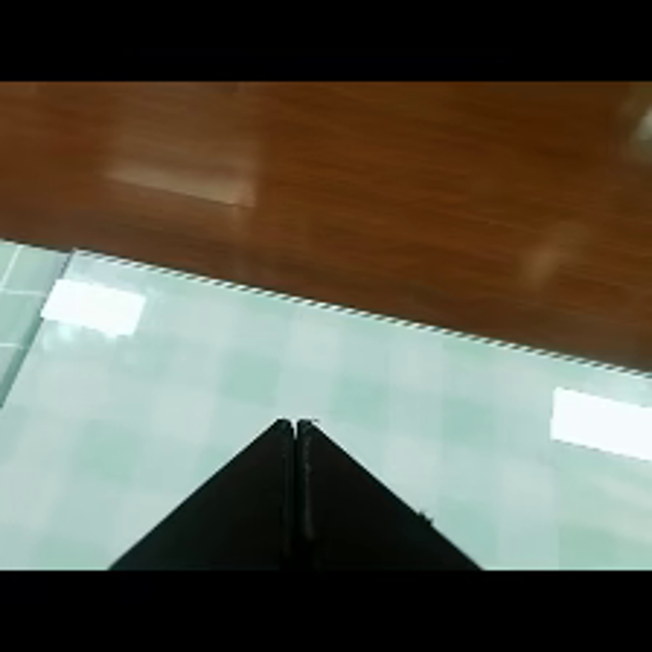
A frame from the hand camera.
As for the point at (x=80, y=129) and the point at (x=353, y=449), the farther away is the point at (x=80, y=129).
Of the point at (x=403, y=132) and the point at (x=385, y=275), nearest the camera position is the point at (x=385, y=275).
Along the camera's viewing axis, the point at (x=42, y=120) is 62.7 cm out.
